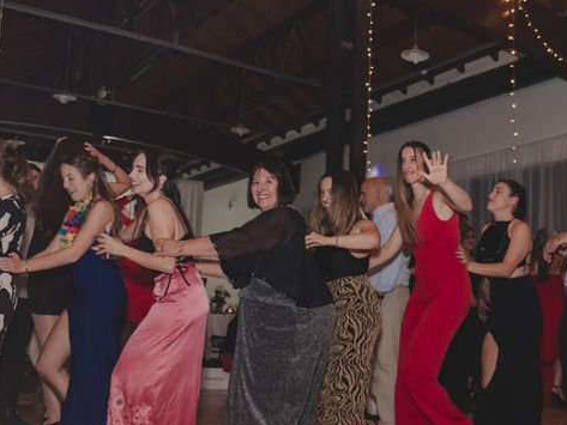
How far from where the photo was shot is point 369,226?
2990 millimetres

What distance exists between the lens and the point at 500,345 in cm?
341

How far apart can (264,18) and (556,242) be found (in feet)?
23.5

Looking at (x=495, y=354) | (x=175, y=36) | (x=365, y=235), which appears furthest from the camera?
(x=175, y=36)

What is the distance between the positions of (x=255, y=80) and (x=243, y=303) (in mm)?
9168

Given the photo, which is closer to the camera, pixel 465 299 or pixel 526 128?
pixel 465 299

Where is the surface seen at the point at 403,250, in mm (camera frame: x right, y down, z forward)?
(665, 213, 3897)

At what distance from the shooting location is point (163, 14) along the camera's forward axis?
9.26 m

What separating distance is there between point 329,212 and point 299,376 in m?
0.73

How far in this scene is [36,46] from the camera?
11.5m

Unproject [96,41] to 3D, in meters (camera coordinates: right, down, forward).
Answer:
(-2.86, -2.62, 11.05)

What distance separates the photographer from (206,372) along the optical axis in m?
6.51

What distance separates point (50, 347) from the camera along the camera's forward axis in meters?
3.31

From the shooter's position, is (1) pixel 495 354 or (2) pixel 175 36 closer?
(1) pixel 495 354

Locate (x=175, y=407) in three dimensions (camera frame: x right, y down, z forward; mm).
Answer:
(-421, 764, 2787)

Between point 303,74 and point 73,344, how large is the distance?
785cm

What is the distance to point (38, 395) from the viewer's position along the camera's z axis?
579 centimetres

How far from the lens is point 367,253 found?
310 cm

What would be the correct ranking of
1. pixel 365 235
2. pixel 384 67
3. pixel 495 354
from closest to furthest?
pixel 365 235 → pixel 495 354 → pixel 384 67

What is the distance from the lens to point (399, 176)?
10.8ft

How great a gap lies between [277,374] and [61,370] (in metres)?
1.26

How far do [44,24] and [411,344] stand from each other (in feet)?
30.7

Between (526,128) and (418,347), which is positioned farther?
(526,128)
